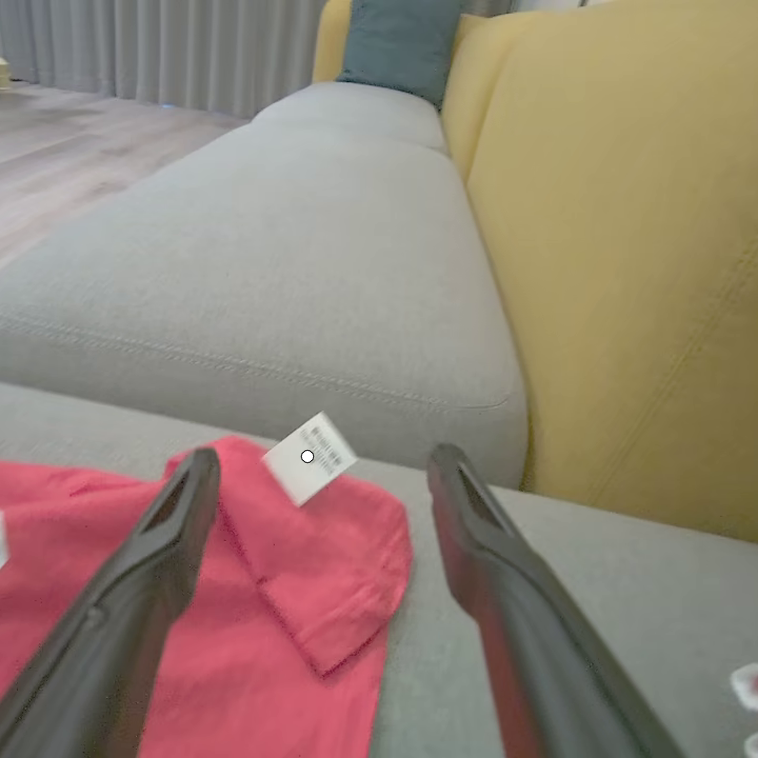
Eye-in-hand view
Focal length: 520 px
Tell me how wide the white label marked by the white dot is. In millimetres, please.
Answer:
33 millimetres
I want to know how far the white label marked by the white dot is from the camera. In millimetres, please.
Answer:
214 millimetres
